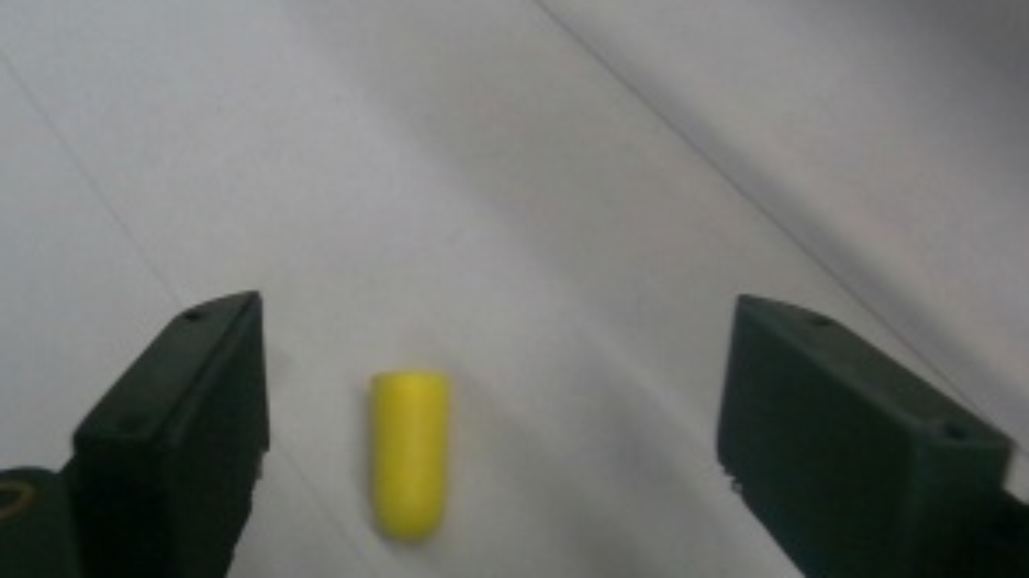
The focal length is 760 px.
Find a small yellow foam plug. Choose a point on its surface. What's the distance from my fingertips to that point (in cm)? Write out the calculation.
Where the fingertips would meet: pixel (485, 355), depth ≈ 11.2 cm
Small yellow foam plug: pixel (407, 394), depth ≈ 11.5 cm
Ahead = object depth - fingertip depth = 11.5 - 11.2 = 0.3 cm
Right of the fingertips ≈ -1.2 cm
Down from the fingertips ≈ 0.6 cm
Total distance = sqrt(ahead^2 + right^2 + down^2) = sqrt(0.3^2 + (-1.2)^2 + 0.6^2) = 1.4 cm
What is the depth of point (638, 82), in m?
0.148
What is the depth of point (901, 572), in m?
0.067
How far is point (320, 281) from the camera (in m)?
0.136
